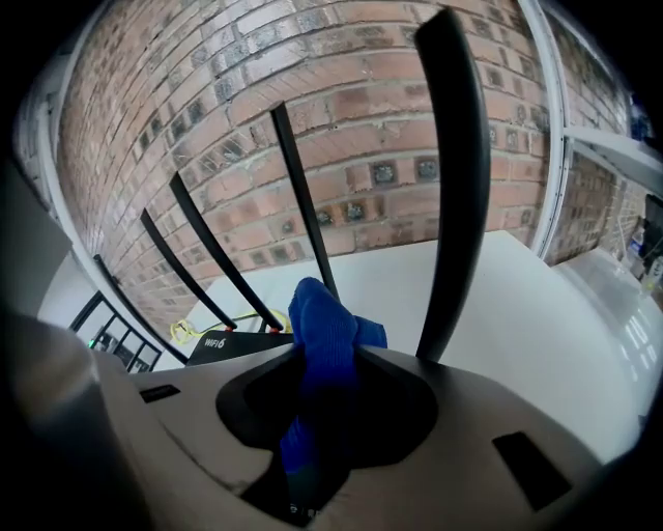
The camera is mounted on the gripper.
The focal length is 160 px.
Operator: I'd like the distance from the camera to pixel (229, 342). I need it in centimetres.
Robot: 17
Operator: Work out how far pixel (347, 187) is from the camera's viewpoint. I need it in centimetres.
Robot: 27
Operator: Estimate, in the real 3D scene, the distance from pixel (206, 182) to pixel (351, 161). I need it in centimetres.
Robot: 31
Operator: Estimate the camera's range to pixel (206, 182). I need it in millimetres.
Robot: 269
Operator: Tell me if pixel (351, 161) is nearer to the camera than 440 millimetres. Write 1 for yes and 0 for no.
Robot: 1
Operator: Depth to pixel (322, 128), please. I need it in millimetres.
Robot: 210
